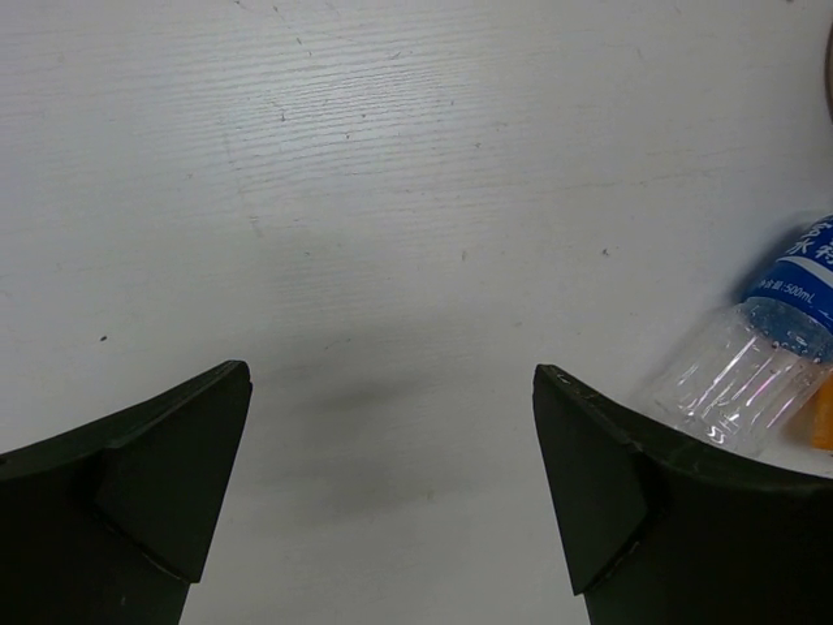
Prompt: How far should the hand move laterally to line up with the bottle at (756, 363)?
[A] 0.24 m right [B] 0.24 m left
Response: [A] 0.24 m right

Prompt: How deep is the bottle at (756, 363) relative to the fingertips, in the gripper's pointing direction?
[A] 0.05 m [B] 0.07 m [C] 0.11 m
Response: [C] 0.11 m

